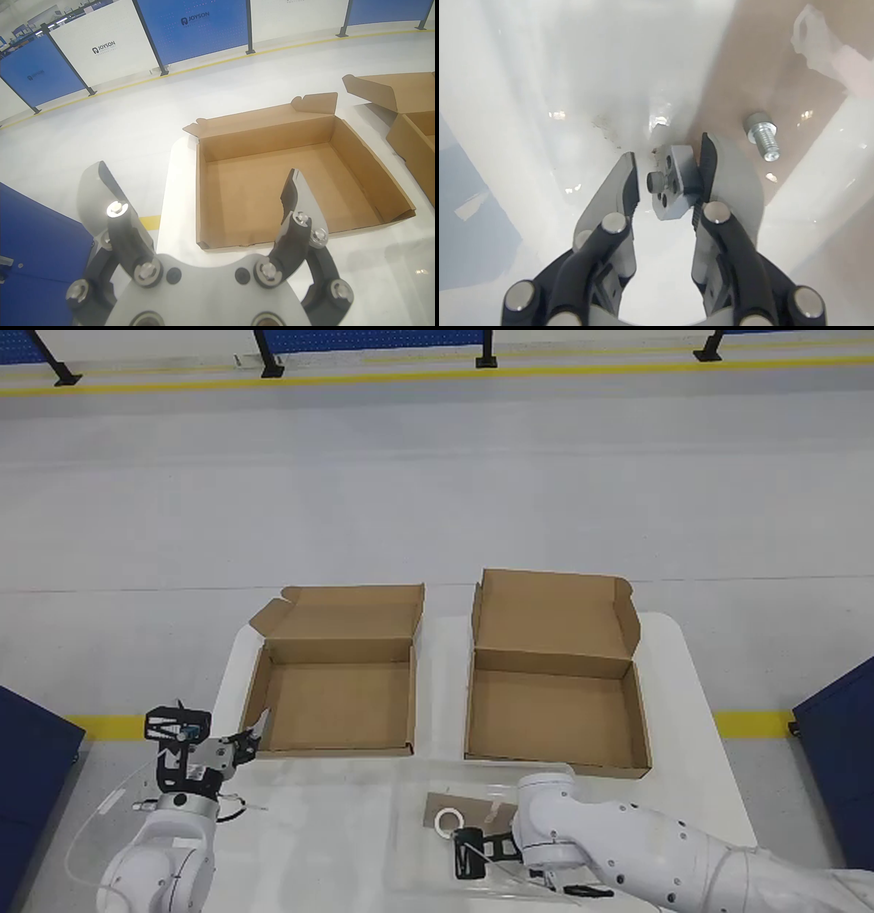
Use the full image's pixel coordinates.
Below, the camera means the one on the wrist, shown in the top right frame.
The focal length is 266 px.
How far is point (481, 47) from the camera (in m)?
0.094
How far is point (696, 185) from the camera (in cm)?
11.2
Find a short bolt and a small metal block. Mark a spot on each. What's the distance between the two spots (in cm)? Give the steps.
Short bolt: at (763, 135), depth ≈ 11.5 cm
Small metal block: at (671, 194), depth ≈ 11.7 cm
Gap across the image ≈ 4.7 cm
Depth gap = 11.7 - 11.5 = 0.2 cm
Distance = √(gap across the image² + depth gap²) = √(4.7² + 0.2²) = 4.7 cm
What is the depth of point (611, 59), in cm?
10.2
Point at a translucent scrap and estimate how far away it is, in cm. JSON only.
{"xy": [829, 51], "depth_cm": 10.0}
